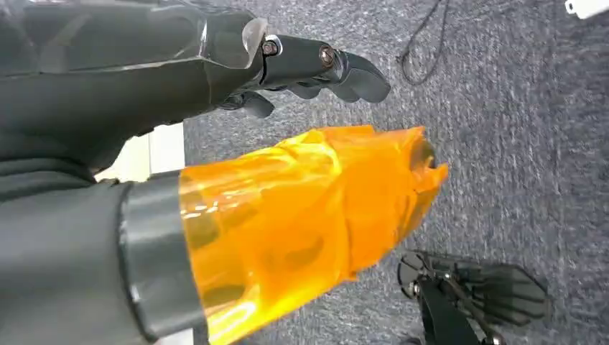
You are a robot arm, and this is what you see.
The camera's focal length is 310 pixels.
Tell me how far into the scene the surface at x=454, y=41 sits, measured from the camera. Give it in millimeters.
551
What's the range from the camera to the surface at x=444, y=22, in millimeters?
562
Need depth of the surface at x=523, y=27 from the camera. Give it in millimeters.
489
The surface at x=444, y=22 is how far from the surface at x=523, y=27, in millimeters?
129
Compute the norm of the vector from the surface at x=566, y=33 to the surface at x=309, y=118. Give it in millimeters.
495
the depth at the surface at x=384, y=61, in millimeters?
631
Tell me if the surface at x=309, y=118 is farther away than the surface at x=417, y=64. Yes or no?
yes
